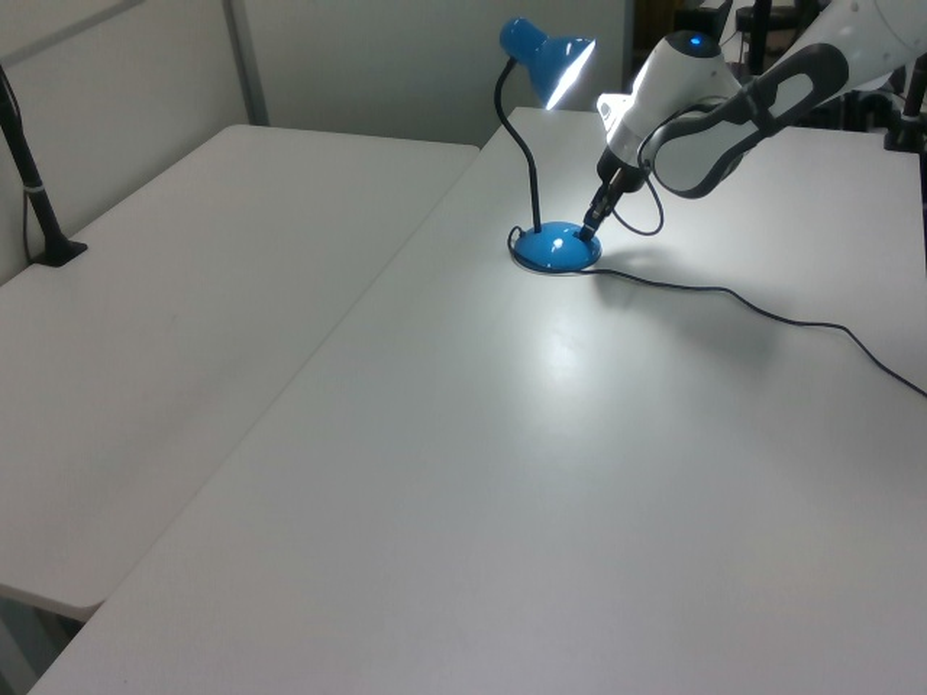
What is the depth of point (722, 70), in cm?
110.6
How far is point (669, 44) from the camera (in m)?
1.105
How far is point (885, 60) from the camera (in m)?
0.941
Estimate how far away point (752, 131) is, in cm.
101.3
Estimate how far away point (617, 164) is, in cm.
123.6
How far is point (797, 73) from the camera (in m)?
0.960
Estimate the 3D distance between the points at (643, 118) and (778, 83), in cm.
22.1
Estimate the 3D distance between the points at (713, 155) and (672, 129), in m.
0.062
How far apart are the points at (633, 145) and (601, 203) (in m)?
0.113
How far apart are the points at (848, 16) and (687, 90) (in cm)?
22.2
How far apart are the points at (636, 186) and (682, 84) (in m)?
0.183
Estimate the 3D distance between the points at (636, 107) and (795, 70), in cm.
24.6
